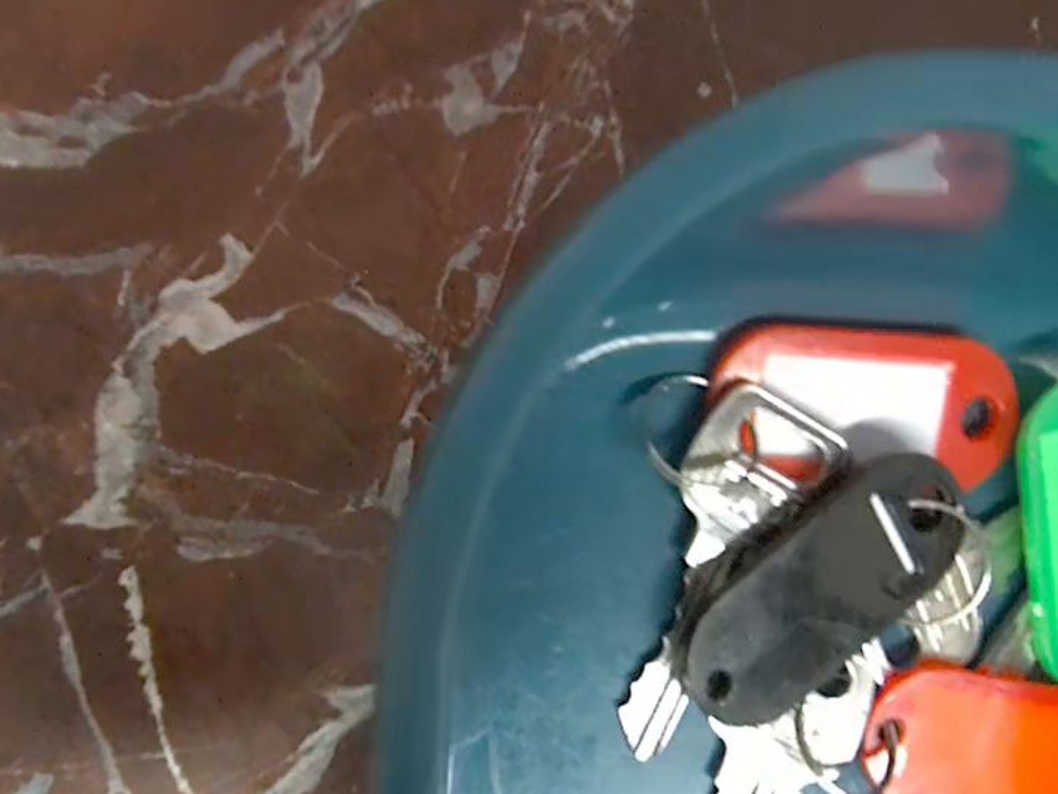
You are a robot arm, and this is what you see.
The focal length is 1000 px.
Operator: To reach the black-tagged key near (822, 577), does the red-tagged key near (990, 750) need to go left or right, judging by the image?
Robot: left
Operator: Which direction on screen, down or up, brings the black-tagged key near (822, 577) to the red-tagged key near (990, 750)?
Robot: down
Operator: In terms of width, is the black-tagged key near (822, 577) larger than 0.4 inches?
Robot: Yep
